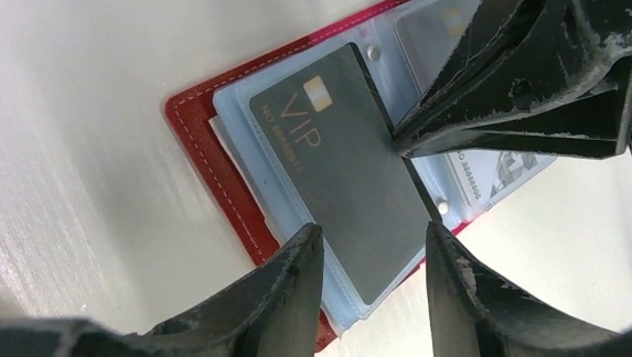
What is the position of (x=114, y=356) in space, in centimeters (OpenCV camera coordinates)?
(-1.6, 1.4, 4.0)

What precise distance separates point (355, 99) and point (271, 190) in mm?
47

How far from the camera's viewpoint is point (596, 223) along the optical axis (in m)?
0.26

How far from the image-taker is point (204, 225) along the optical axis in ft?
0.54

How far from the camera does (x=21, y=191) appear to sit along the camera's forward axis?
14.4 cm

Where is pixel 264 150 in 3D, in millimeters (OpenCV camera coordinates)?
(-17, -9, 164)

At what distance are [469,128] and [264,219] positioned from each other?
0.252 ft

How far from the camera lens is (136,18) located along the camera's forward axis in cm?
15.6

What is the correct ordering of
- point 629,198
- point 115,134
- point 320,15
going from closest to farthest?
point 115,134 < point 320,15 < point 629,198

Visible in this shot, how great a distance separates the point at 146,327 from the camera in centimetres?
15.8

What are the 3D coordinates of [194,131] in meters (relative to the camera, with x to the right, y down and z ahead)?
(-0.039, -0.015, 0.162)

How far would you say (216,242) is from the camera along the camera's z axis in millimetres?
167

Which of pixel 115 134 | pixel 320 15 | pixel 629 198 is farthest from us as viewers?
pixel 629 198

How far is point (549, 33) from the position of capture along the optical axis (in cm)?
9.7

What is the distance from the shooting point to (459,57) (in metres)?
0.14

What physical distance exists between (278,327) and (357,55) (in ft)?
0.41

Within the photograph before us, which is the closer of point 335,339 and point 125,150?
point 125,150

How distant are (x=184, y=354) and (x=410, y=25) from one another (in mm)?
169

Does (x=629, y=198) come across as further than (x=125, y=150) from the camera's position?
Yes

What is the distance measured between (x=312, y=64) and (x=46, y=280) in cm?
10.6

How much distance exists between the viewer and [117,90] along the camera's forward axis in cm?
15.4

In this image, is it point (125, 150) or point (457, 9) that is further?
point (457, 9)

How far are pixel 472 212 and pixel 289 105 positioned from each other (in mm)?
93
